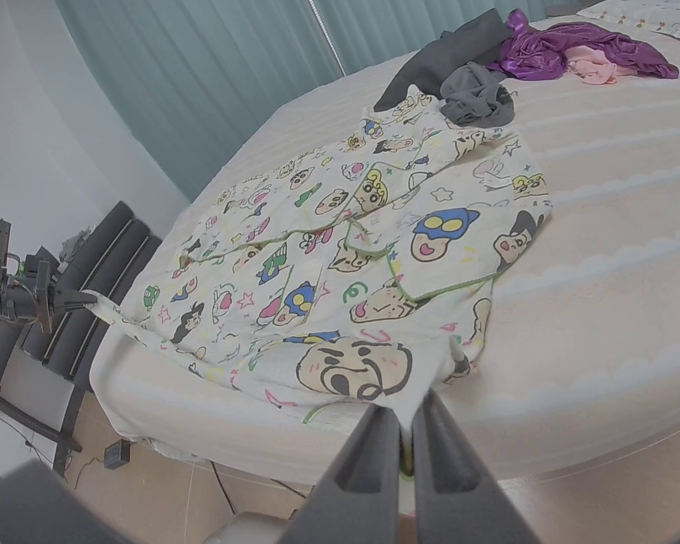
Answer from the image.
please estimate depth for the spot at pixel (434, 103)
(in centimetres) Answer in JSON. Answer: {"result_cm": 36.4}
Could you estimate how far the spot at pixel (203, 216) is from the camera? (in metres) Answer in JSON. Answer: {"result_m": 0.608}
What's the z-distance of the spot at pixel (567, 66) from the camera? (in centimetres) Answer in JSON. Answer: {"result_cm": 30.0}
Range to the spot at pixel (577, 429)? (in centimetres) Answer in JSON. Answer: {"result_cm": 10.8}
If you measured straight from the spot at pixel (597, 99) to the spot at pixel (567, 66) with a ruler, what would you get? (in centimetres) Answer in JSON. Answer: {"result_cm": 17.5}
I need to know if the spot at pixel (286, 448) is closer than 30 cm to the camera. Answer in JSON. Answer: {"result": true}
